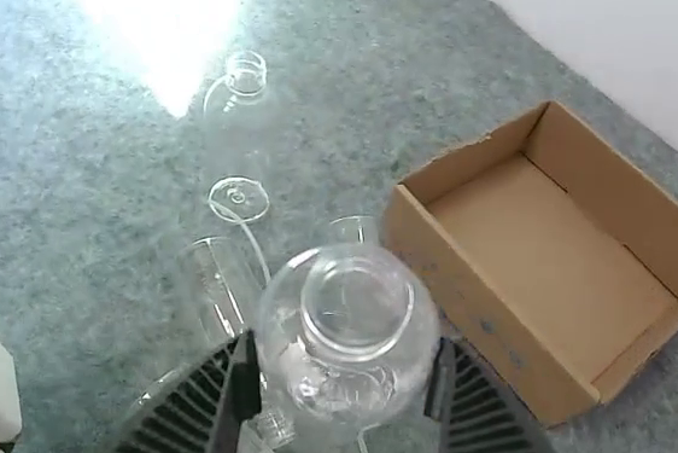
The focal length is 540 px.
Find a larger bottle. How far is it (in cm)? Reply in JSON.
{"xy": [348, 319], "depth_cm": 12.3}
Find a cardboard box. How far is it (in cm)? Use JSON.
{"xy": [554, 253], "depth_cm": 38.1}
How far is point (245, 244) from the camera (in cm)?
34.6
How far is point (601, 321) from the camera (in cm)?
35.5
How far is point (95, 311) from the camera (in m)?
0.308
